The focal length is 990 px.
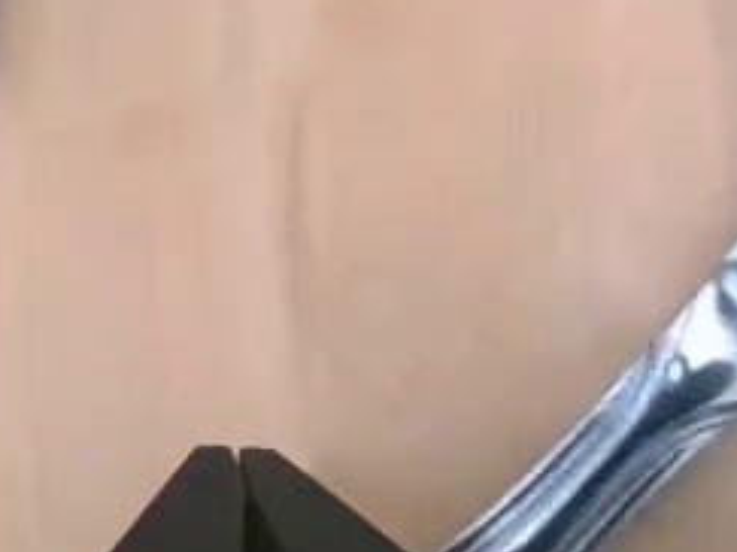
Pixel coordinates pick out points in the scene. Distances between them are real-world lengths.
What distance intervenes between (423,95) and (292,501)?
0.205 feet

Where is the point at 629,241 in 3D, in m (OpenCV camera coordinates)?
(0.029, -0.004, 0.120)

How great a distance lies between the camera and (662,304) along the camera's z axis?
0.385 feet

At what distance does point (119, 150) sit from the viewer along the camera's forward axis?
0.142 meters

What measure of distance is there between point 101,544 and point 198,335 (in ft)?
0.104

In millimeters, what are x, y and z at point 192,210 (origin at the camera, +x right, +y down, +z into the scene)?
(-25, -9, 137)

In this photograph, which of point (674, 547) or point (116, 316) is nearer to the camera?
point (674, 547)

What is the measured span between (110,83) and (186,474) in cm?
7.4

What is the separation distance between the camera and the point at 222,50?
14.1 centimetres

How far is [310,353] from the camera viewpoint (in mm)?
127

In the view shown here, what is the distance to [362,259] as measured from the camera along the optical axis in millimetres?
128

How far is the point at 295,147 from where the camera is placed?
0.135 meters

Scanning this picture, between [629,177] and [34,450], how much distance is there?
0.086 metres

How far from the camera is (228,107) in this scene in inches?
5.47

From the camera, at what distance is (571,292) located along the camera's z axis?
0.121 m

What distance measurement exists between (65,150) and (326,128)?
0.041 metres

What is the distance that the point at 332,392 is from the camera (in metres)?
0.125

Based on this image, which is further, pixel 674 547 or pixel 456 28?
pixel 456 28

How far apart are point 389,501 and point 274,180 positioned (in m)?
0.045

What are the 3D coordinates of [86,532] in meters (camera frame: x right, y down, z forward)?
(-0.039, 0.035, 0.129)
